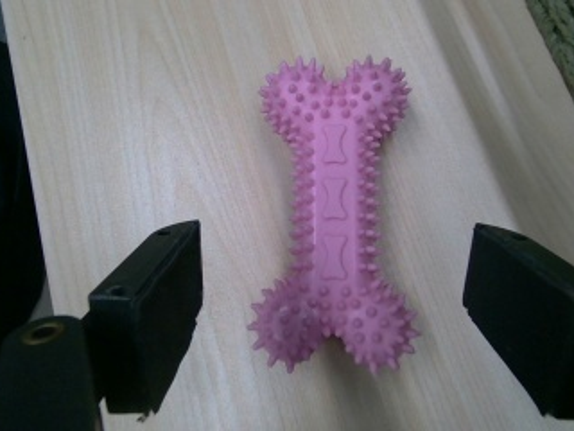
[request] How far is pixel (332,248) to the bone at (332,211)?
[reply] 0.013 m
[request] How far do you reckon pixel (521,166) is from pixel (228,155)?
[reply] 0.126 m
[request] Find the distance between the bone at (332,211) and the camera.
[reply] 0.137 m
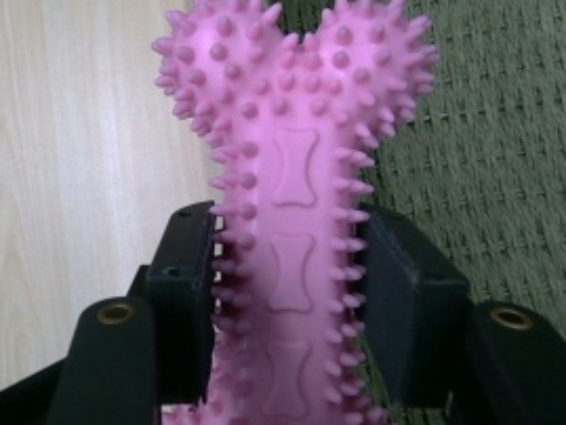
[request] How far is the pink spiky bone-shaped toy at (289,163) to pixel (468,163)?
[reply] 0.214 m
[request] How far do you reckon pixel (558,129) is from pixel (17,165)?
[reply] 0.323 m
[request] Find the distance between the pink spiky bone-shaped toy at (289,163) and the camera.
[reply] 0.079 m
